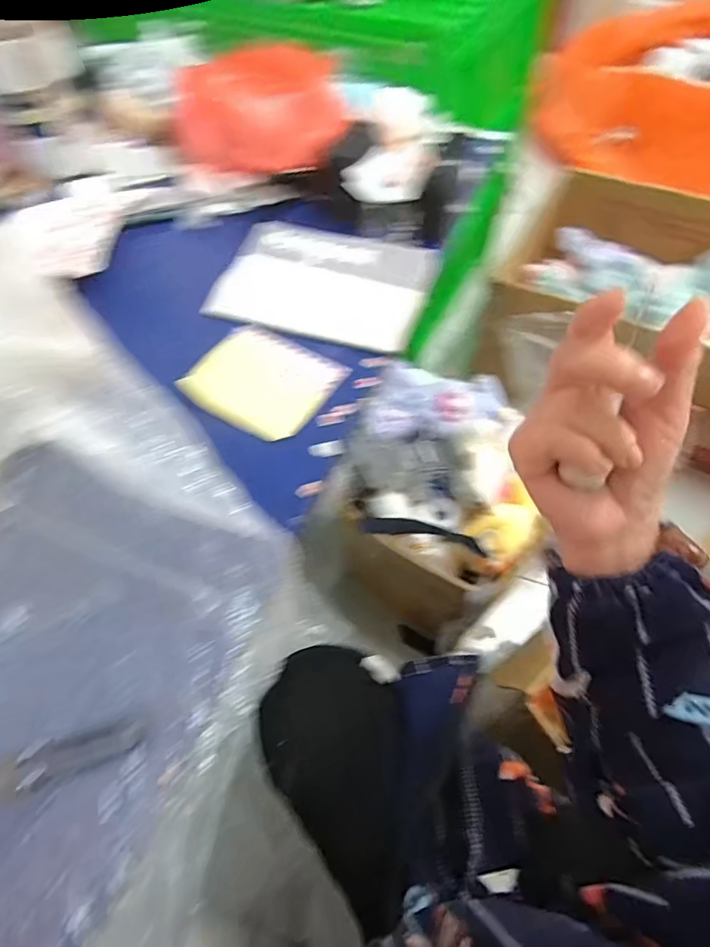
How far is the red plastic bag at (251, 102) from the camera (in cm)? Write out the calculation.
Edge pixels: (172, 116), (351, 116)
True size ~ 21.2 cm
Size in pixels = 351 - 172 = 179 px
Focal length ~ 510 px
Distance from the camera = focal length * true size / size in pixels = 510 * 21.2 / 179 = 60.4 cm
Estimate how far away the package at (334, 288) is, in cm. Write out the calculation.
Edge pixels: (228, 266), (421, 305)
True size ~ 20.8 cm
Size in pixels = sqrt((421 - 228)**2 + (305 - 266)**2) = 197 px
Distance from the camera = focal length * true size / size in pixels = 510 * 20.8 / 197 = 53.8 cm
